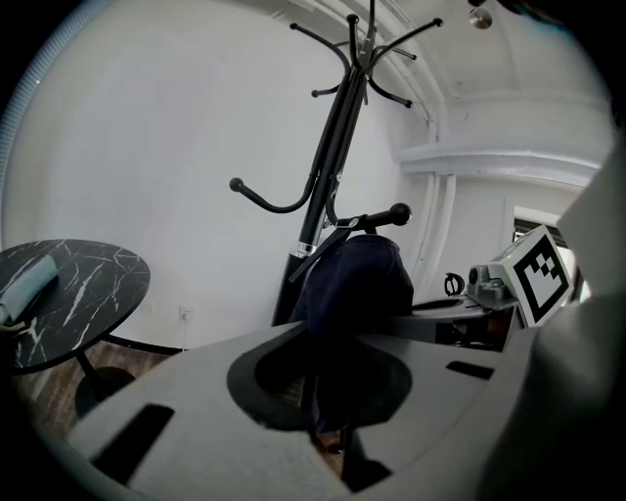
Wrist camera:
[INFO] pixel (242, 287) range from camera (inches): 31.5
[INFO] knobbed hook (x, y): (396, 212)
[INFO] depth at pixel (409, 273) (inches): 49.1
